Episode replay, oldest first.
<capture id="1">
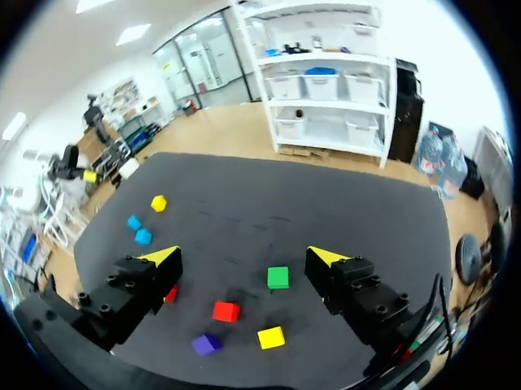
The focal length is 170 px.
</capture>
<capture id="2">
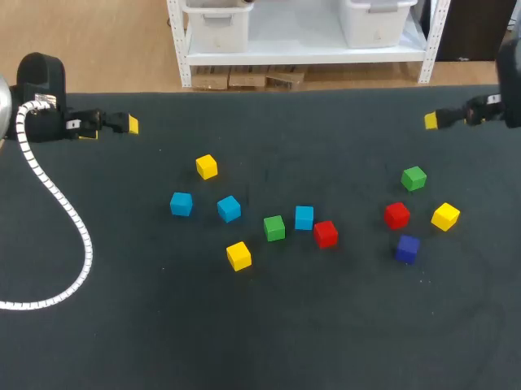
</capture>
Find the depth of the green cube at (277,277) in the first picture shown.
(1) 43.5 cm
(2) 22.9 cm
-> 2
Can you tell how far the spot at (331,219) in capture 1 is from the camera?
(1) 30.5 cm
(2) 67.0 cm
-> 1
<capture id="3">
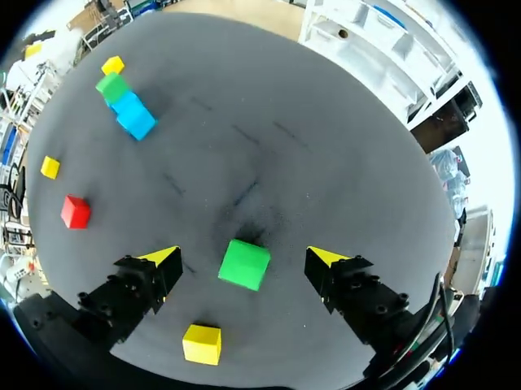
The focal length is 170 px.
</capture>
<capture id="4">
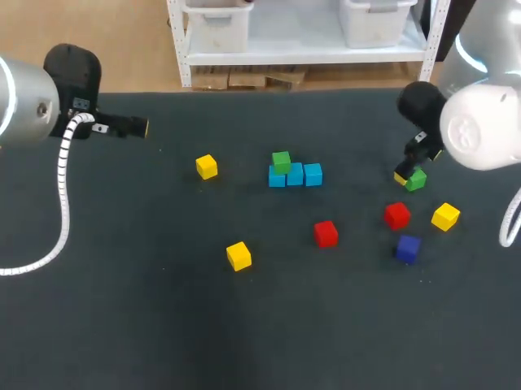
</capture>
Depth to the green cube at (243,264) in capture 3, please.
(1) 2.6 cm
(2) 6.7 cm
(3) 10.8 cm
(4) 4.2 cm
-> 3
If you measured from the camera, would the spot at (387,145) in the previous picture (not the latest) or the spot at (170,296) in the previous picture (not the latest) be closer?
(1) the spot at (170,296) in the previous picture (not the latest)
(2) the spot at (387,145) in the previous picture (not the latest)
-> 1
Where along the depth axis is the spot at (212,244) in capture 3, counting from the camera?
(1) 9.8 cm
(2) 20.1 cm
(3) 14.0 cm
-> 3
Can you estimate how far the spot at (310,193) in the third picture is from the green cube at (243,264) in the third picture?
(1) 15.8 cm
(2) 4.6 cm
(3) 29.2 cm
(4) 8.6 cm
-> 4
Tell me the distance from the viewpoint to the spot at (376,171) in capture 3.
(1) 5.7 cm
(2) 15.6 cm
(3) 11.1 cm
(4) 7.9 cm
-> 2
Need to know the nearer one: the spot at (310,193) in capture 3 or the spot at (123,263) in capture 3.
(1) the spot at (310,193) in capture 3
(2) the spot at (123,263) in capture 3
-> 2
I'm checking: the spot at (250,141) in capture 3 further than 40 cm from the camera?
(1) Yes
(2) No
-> 2
